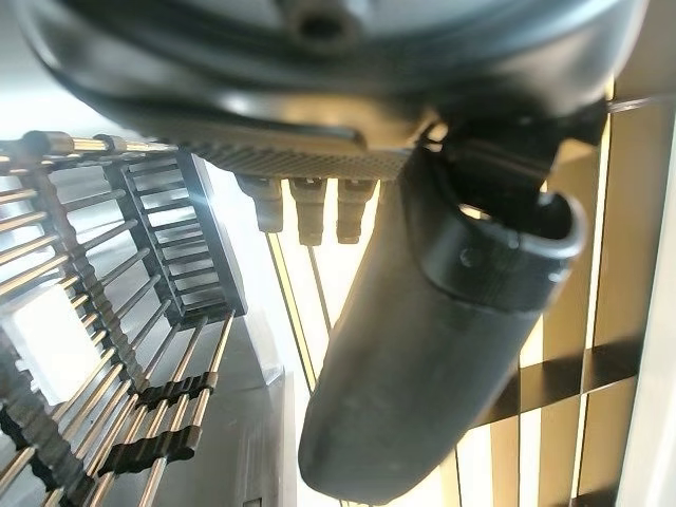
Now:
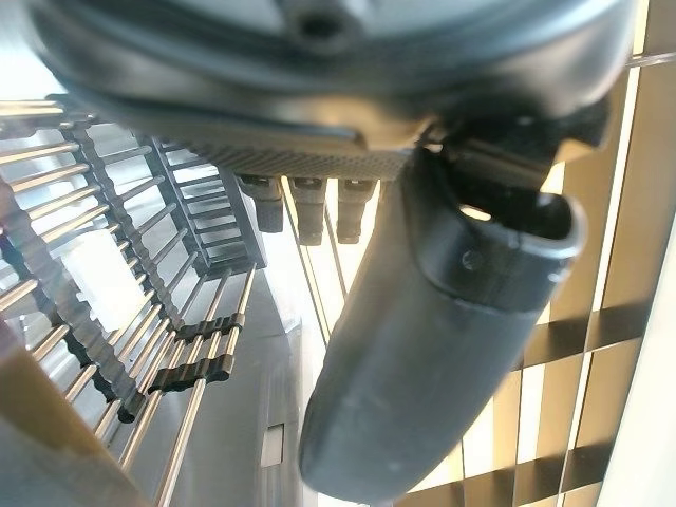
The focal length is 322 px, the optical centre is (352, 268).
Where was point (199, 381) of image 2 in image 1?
[157, 461]
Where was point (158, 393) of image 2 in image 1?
[110, 476]
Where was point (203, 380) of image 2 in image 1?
[162, 460]
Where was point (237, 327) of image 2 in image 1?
[207, 390]
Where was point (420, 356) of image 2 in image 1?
on the gripper
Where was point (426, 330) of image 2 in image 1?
on the gripper
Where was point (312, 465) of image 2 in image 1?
on the gripper
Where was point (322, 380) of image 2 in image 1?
on the gripper
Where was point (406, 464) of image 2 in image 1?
on the gripper
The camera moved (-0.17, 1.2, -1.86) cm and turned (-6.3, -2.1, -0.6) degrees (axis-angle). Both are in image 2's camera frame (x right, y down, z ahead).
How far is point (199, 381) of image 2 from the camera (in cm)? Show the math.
Match in image 1: (157, 461)
Lens distortion: small
With the camera's turn undone = (157, 461) rotated by (6.3, 2.1, 0.6) degrees = (181, 411)
Parallax in y = 411 − 381 = 30 px
Pixels from centre = 411 − 268 = 143 px
Depth = (focal length × move down − pixels from centre × move ahead) / parallax = (322 × 1.2 − 143 × (-1.86)) / 30 = (386.4 − (-265.98)) / 30 = 652.38 / 30 = 21.7 cm
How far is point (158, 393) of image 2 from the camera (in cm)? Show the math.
Match in image 1: (110, 476)
Lens distortion: small
With the camera's turn undone = (110, 476) rotated by (6.3, 2.1, 0.6) degrees = (140, 422)
Parallax in y = 422 − 393 = 29 px
Pixels from centre = 422 − 268 = 154 px
Depth = (focal length × move down − pixels from centre × move ahead) / parallax = (322 × 1.2 − 154 × (-1.86)) / 29 = (386.4 − (-286.44)) / 29 = 672.84 / 29 = 23.2 cm
